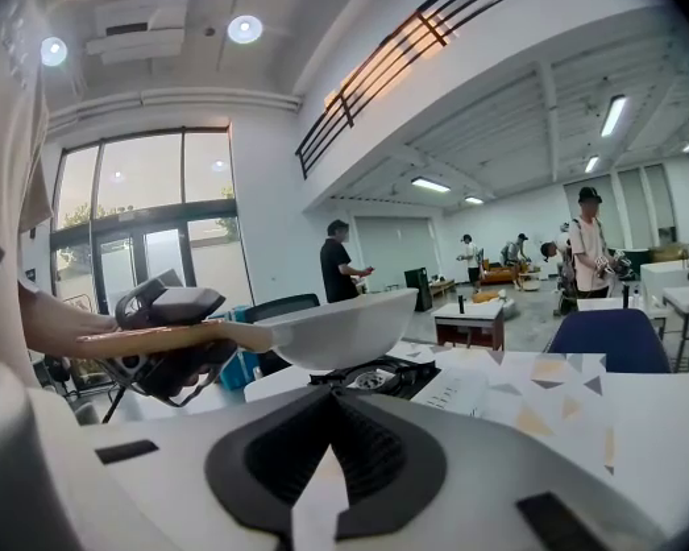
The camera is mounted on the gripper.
Guess how far the spot at pixel column 306, row 128 is from the lens. (in centimetres) Answer in JSON. Answer: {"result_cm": 347}
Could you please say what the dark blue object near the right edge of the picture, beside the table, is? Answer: A chair
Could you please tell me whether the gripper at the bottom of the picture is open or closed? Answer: The gripper looks closed, with its dark fingers meeting at the tip.
Are the camera and the spot at pixel column 165, row 208 more than 200 cm apart? Answer in JSON. Answer: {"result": true}
Which one's further back, the spot at pixel column 390, row 203 or the black burner at column 361, row 377? Answer in JSON. Answer: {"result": "spot at pixel column 390, row 203"}
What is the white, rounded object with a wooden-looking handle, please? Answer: A pan
Estimate the distance from the camera to the spot at pixel column 227, row 148. (in centimetres) Answer in JSON. Answer: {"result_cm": 320}
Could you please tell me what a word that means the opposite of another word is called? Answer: A word with the opposite meaning is called an antonym.
